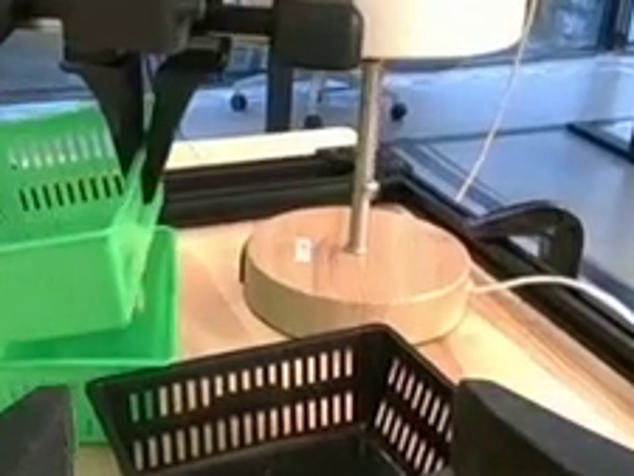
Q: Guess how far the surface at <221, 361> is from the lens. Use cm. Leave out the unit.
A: 42.5
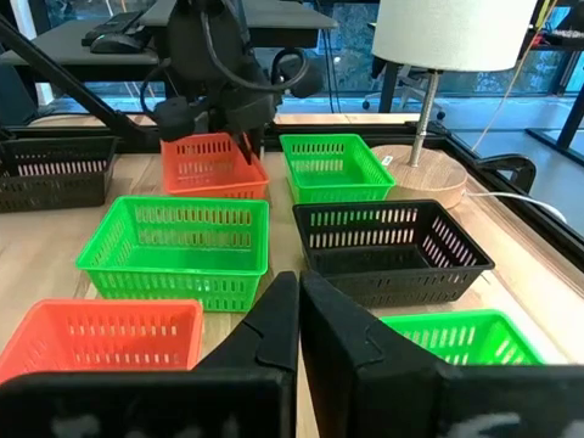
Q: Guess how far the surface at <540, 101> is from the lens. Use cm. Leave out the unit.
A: 371.7
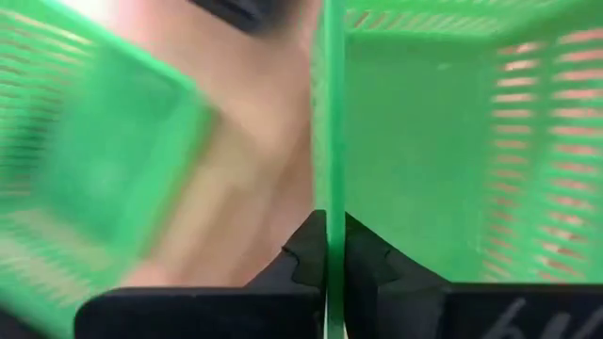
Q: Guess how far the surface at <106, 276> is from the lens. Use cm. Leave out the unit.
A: 20.3
